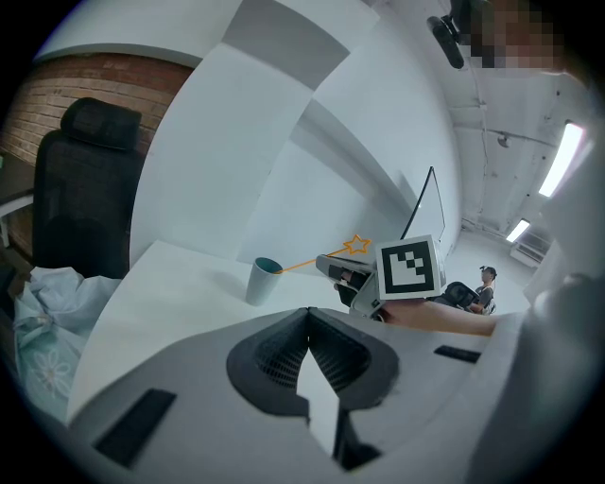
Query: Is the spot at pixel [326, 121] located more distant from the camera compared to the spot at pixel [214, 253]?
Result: yes
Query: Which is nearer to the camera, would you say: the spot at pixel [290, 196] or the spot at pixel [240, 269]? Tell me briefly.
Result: Closer: the spot at pixel [240, 269]
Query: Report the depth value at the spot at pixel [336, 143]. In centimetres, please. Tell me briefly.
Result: The depth is 69.1 centimetres.
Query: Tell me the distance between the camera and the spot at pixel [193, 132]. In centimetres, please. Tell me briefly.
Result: 30.2 centimetres or so.
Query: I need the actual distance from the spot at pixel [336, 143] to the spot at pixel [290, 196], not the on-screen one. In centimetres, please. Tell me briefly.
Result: Just about 39.8 centimetres.
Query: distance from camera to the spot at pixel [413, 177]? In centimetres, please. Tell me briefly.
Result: Approximately 88.1 centimetres.
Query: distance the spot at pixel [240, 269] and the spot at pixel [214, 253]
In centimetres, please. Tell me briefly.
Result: I get 11.7 centimetres.
